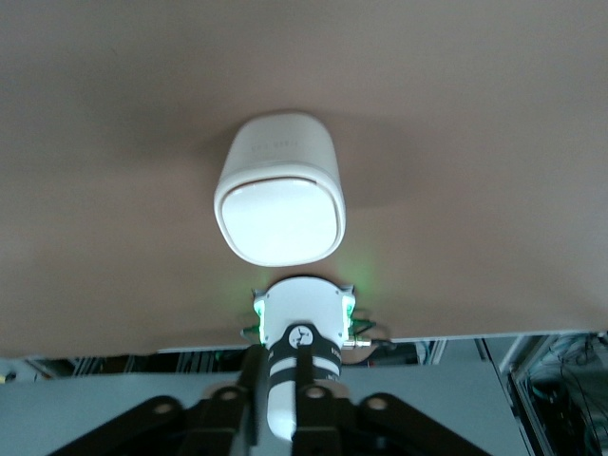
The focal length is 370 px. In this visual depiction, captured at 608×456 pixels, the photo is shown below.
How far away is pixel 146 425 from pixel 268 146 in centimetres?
31.1

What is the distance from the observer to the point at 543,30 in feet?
1.248

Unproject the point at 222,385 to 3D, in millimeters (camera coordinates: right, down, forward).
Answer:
(-27, 49, 114)

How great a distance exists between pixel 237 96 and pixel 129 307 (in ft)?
1.668

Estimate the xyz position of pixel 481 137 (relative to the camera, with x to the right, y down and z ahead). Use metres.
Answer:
(0.222, -0.117, 0.468)

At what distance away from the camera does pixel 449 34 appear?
0.383m

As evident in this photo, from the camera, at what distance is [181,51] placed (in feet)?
1.286

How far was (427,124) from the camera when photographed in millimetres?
455

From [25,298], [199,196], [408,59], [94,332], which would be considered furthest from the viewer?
[94,332]

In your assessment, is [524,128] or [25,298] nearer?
[524,128]

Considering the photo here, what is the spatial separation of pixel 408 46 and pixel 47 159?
0.475 meters

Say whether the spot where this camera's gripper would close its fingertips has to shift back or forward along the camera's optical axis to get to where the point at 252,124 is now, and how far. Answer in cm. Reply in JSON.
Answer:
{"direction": "forward", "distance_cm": 27.6}

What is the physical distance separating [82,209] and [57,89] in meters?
0.189

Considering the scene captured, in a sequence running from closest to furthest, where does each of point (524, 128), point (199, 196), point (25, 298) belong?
point (524, 128), point (199, 196), point (25, 298)

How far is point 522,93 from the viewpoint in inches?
16.85

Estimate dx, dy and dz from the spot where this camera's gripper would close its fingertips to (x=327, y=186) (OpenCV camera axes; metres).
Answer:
(0.028, -0.094, 0.198)

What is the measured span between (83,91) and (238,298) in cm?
43.0

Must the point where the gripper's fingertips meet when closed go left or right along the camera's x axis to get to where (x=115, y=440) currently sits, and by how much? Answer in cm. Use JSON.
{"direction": "left", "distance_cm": 3.7}

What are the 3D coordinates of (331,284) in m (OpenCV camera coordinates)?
(0.041, 0.101, 0.659)

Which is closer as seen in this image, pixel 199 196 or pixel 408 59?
pixel 408 59

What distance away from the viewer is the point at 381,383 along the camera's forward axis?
1241 mm

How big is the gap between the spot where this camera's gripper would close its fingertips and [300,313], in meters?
0.459

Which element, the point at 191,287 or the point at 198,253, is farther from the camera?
the point at 191,287

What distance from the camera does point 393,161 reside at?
49.2 centimetres

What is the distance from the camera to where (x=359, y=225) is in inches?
22.61

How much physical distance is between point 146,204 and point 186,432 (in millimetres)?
510

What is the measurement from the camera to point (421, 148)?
47.8 centimetres
